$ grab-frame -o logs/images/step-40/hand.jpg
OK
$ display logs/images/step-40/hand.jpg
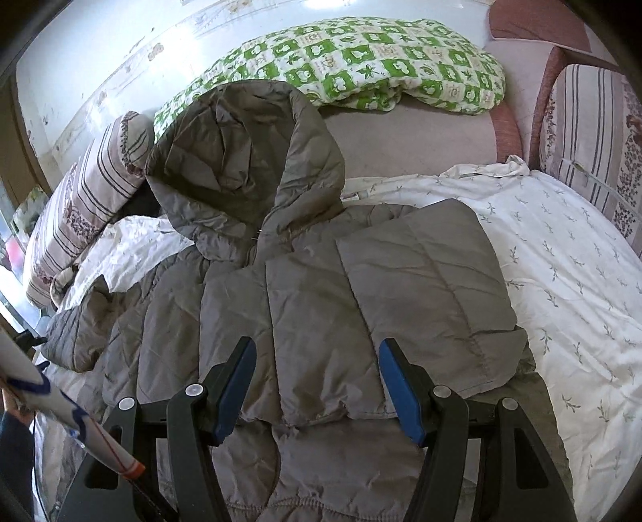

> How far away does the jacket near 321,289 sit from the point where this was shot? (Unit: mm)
The jacket near 321,289 sits about 203 mm away.
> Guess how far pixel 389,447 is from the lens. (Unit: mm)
Depth: 123 mm.
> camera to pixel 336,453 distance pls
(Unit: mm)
It's about 129 mm away.
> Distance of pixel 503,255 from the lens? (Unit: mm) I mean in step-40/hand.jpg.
It's 225 mm away.
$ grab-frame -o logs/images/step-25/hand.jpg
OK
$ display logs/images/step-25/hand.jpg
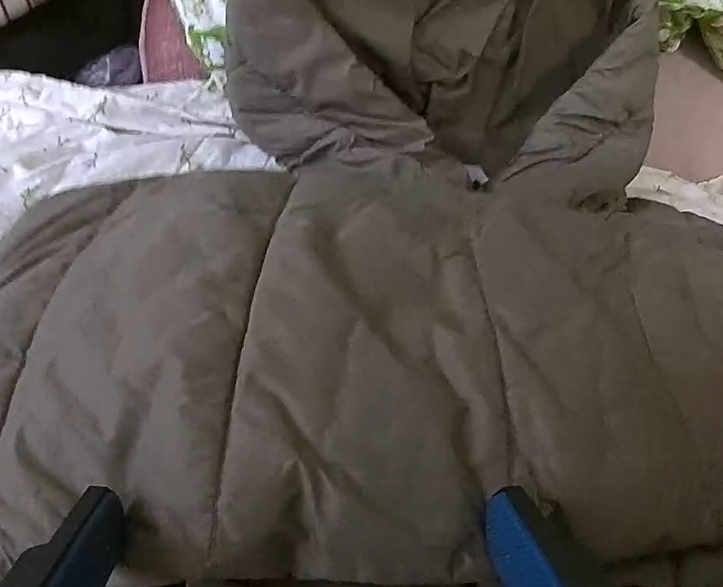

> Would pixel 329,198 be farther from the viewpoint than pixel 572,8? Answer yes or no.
no
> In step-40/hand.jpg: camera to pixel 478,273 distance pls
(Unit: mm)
Roughly 168 mm.
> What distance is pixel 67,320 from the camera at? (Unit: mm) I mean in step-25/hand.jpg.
It's 141 mm away.
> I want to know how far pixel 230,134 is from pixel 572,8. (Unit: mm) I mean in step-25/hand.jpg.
That's roughly 275 mm.
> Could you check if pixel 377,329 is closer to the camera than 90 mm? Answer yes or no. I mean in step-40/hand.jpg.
no
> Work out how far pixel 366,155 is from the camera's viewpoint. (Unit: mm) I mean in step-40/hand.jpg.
Depth: 402 mm.
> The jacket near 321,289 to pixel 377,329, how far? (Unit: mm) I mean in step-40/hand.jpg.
About 59 mm.
